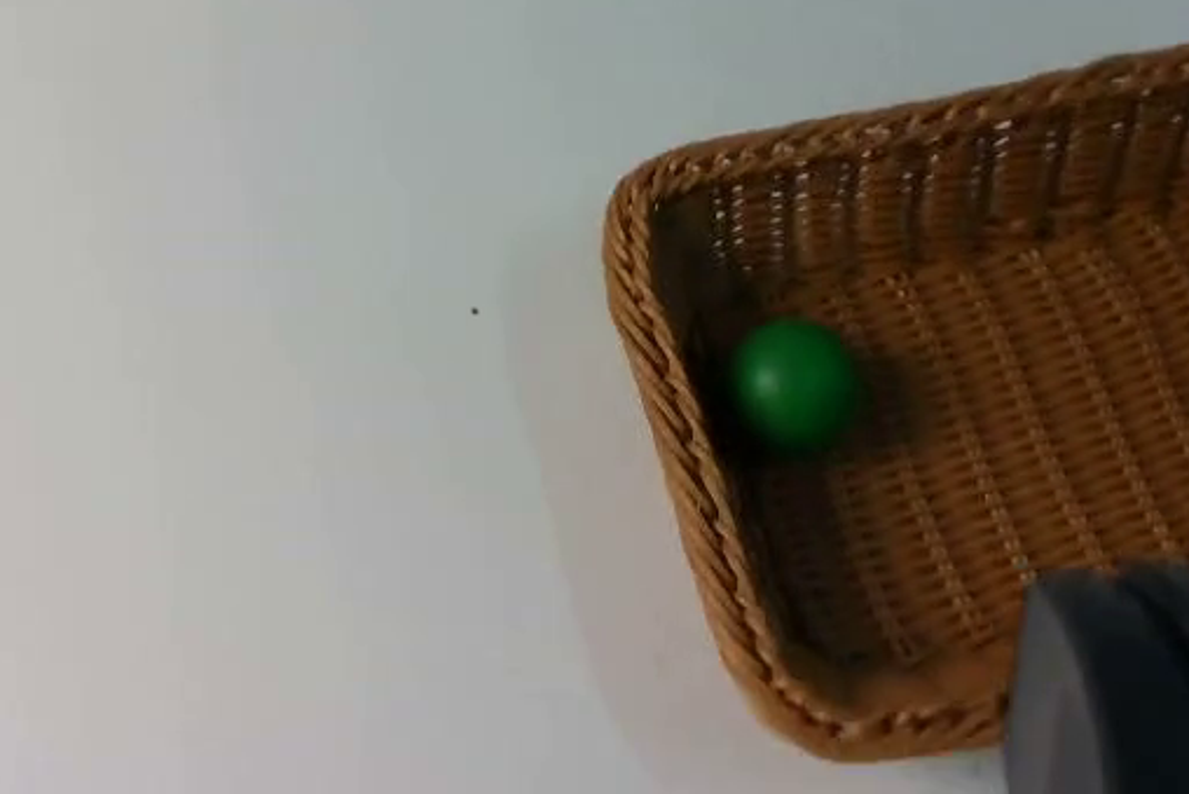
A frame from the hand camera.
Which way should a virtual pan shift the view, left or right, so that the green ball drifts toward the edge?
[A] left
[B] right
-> A
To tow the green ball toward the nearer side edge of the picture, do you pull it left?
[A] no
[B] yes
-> A
